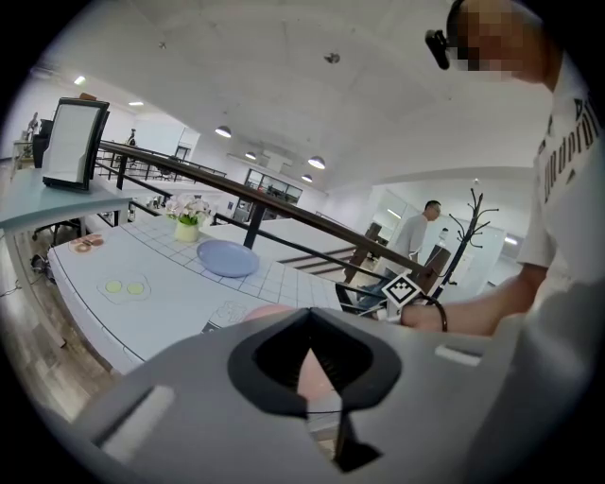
how much behind the surface at (262, 293) is the surface at (247, 211)
A rough figure will do. Say it as you would aloud. -> six hundred fifty-eight centimetres
In the actual world, the surface at (247, 211) is how far from the surface at (426, 325)? A rough figure will do. Say it as you would aloud. -> seven hundred seventy-seven centimetres
Which has more distance from the camera: the surface at (425, 164) or the surface at (254, 270)? -> the surface at (425, 164)
How far back from the lens is the surface at (306, 249)? A rough figure will do. Say it as you would aloud. -> ninety-four centimetres
Would the surface at (319, 299) be more than 110 centimetres from the camera in this shot? -> no
